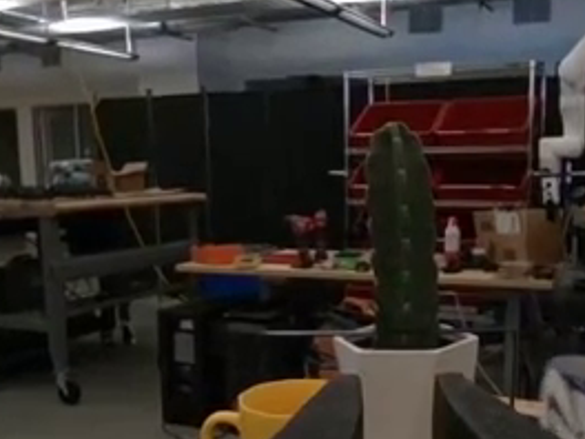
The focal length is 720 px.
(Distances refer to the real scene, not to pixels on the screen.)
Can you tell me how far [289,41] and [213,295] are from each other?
2802mm

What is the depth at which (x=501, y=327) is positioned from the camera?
3062 millimetres

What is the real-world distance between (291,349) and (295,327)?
0.320ft

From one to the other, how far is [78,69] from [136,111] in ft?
3.439

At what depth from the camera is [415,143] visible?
0.706 m

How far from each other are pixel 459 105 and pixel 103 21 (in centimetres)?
318.6

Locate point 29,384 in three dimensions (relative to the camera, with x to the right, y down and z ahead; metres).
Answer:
(-1.398, 0.887, 3.865)

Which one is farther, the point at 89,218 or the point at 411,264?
the point at 89,218

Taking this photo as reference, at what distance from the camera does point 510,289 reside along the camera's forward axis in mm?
2599

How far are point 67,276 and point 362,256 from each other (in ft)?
4.854

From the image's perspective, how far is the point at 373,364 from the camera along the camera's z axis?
648 millimetres

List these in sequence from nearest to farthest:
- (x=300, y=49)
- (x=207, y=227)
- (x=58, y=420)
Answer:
(x=58, y=420) → (x=207, y=227) → (x=300, y=49)

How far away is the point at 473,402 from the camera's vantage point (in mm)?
89

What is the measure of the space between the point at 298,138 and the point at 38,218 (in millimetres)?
1599

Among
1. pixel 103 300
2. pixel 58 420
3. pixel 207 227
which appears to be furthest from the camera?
pixel 207 227

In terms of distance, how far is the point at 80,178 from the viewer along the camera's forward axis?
439.6 cm

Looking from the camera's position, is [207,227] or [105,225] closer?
[105,225]

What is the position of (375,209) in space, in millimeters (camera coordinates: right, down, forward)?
(82, -9, 702)

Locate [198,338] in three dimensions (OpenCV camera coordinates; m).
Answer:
(-0.421, 0.539, 3.247)

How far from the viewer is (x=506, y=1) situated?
530.3cm

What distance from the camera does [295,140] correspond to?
4.476 metres

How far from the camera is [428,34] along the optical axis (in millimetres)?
5457

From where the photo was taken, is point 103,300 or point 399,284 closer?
point 399,284
